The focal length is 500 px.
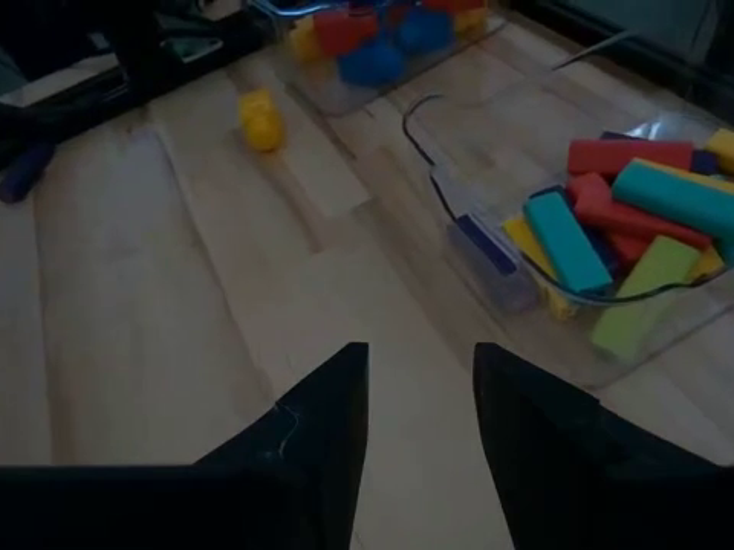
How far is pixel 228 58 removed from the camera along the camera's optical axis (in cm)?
58.5

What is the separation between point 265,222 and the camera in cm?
40.7

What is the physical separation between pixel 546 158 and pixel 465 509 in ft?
0.866

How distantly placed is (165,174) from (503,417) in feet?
1.522

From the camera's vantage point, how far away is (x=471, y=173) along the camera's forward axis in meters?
0.389

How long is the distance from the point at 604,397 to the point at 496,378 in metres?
0.210

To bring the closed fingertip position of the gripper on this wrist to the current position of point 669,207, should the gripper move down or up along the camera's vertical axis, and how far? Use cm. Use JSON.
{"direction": "up", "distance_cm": 5.8}

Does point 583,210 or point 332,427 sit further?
point 583,210

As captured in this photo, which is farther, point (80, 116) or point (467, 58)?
point (80, 116)

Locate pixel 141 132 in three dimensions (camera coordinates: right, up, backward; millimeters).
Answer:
(-241, 153, -535)

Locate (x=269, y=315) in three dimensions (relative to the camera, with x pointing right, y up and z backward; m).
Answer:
(-0.067, -0.028, -0.348)

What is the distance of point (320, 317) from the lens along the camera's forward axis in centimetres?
33.8

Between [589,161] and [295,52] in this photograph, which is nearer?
[589,161]

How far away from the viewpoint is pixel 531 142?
396 millimetres

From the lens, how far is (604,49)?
0.438m

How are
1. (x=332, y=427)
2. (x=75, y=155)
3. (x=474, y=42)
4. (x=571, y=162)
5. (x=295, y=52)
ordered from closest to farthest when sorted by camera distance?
(x=332, y=427)
(x=571, y=162)
(x=295, y=52)
(x=474, y=42)
(x=75, y=155)

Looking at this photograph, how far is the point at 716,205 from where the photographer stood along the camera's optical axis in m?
0.267

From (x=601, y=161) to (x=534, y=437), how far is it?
31.0 cm

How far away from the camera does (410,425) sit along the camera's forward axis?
0.279 meters

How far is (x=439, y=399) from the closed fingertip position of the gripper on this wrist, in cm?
18.5

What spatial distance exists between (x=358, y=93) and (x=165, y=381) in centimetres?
32.0

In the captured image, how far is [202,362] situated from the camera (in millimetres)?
336

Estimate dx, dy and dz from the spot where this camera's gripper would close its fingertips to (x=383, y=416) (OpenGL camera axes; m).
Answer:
(-0.004, -0.062, -0.177)

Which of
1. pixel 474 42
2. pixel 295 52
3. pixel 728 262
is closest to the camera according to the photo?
pixel 728 262

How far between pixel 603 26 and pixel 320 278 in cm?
35.0

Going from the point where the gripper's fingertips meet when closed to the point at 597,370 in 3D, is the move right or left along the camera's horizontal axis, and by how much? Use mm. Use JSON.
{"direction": "right", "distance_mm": 115}

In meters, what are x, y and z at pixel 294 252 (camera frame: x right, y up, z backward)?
(-0.055, 0.017, -0.379)
